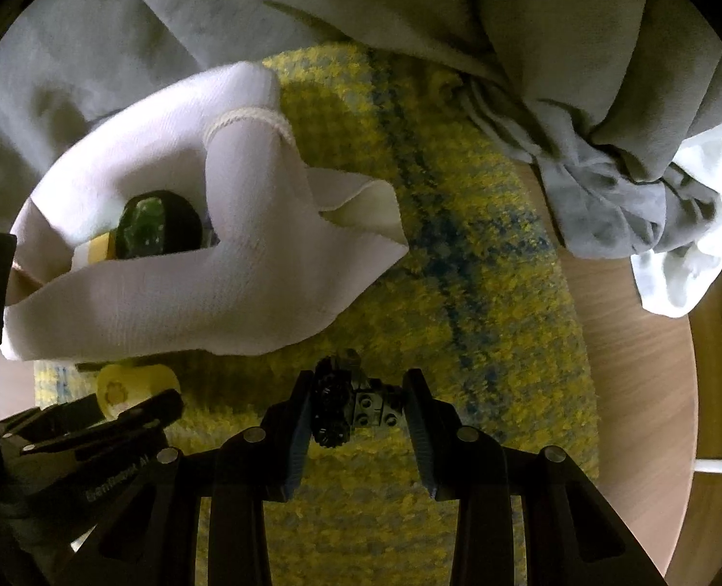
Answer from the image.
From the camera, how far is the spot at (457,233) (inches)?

The depth is 7.4 in.

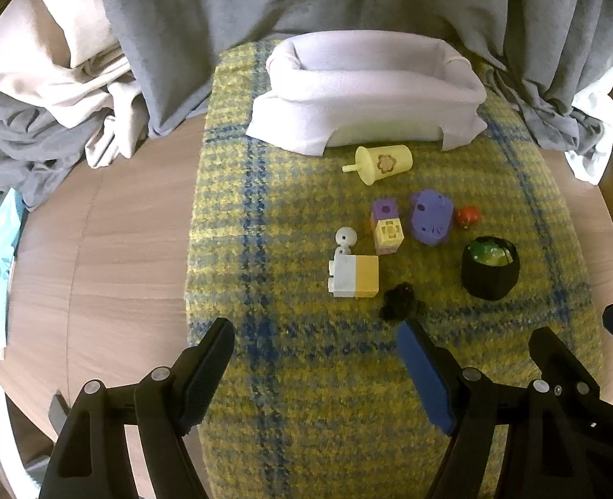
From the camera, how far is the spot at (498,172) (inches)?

The depth is 10.9 in.

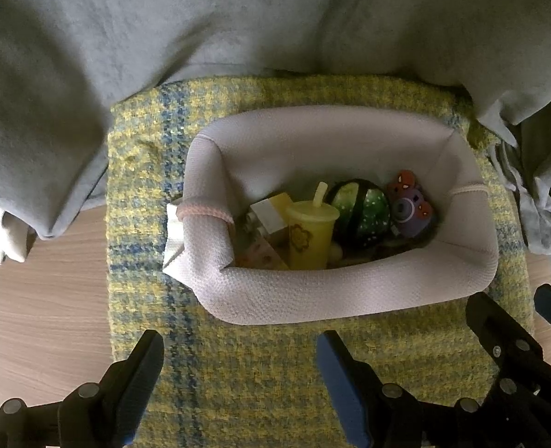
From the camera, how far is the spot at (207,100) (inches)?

The depth is 11.1 in.

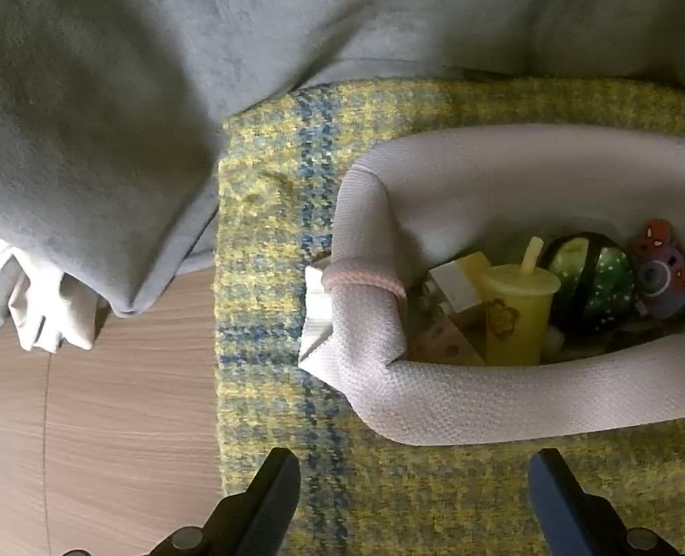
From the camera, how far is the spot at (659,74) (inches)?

The depth is 9.3 in.

